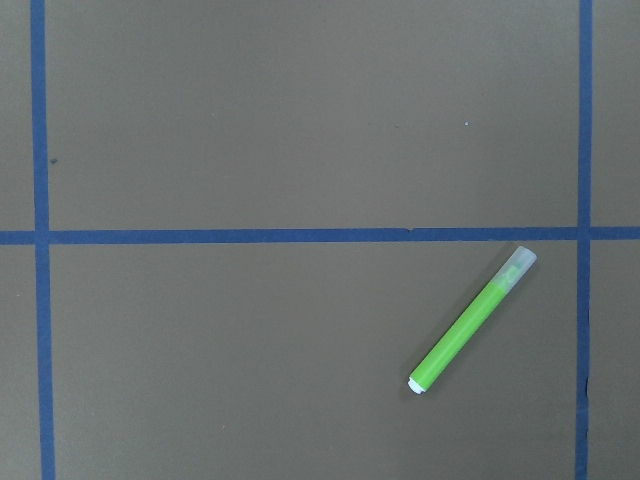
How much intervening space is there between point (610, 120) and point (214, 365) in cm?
35.4

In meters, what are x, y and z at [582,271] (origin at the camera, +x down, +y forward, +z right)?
(0.023, 0.357, 0.202)

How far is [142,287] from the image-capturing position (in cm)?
34.5

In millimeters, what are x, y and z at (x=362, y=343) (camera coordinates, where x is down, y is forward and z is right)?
(77, 353, 32)

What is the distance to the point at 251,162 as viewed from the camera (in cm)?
34.5

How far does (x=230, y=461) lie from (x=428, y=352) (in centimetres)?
17.2

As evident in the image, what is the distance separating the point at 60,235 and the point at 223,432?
19.1cm

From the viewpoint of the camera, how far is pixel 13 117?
33.7 cm

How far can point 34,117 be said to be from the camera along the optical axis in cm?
33.8

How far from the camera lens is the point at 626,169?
355 mm

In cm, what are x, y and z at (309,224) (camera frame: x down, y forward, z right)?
(-1.3, 34.8, -0.8)

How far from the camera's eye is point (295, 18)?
0.342m

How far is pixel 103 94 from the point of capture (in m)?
0.339

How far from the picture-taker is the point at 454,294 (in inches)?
13.93

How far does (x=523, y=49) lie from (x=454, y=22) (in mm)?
56

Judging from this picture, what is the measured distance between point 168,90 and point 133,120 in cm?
3.4

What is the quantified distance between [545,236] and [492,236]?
0.041 metres

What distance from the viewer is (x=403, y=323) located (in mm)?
353

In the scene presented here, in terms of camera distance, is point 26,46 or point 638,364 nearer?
point 26,46
